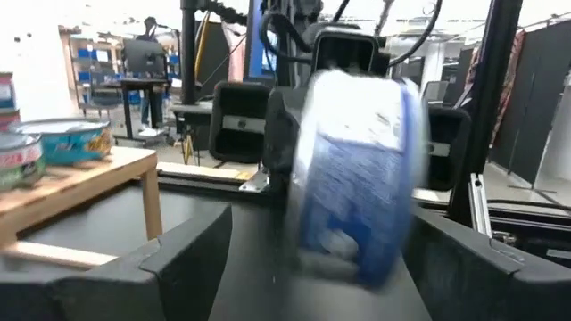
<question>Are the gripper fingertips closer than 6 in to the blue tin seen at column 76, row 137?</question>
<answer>Nope.</answer>
